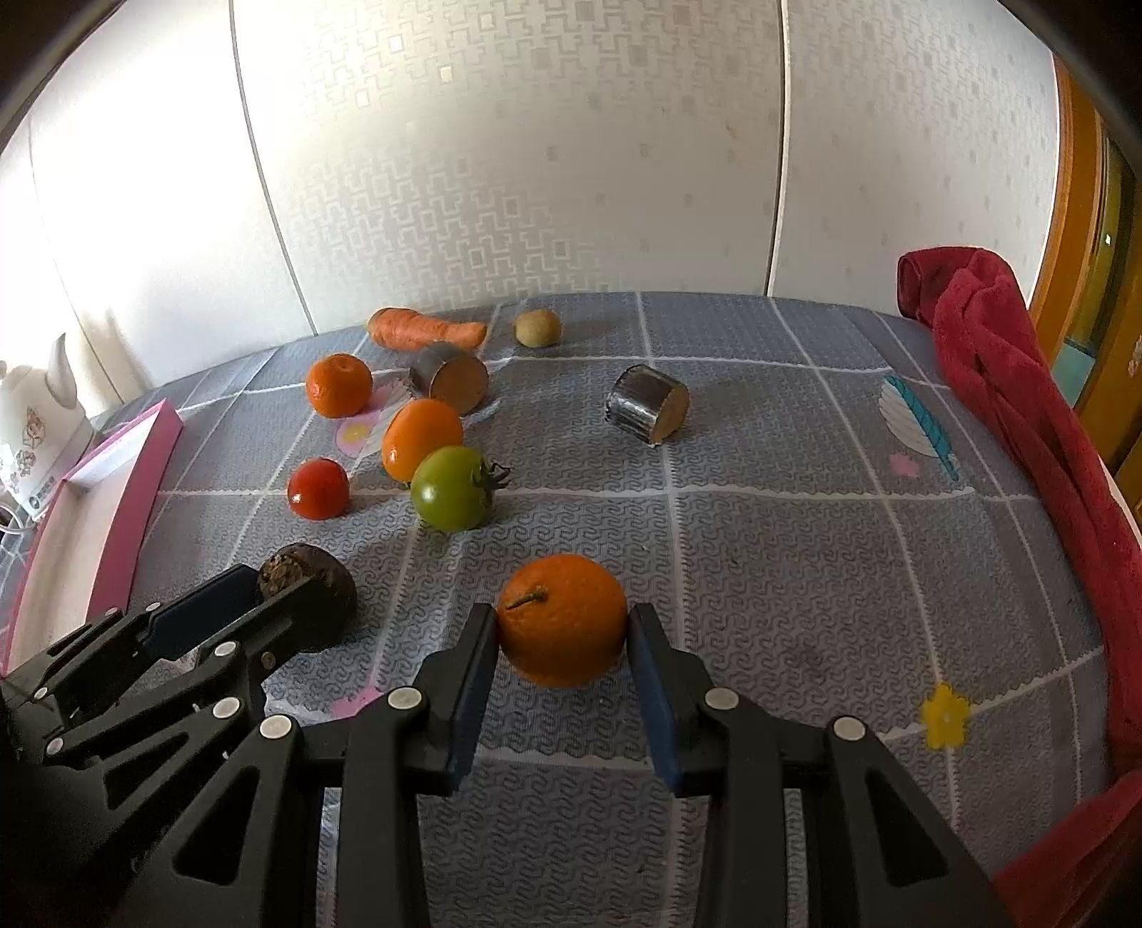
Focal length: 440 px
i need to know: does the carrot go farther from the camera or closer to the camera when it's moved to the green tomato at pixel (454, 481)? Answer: closer
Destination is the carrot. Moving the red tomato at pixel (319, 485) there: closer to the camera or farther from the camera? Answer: farther
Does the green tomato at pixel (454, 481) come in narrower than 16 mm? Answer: no
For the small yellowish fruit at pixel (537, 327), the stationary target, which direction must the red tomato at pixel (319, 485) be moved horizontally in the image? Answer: right
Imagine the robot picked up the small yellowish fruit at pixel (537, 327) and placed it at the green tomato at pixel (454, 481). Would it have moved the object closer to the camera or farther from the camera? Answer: closer
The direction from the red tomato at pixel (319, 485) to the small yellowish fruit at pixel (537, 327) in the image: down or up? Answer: up
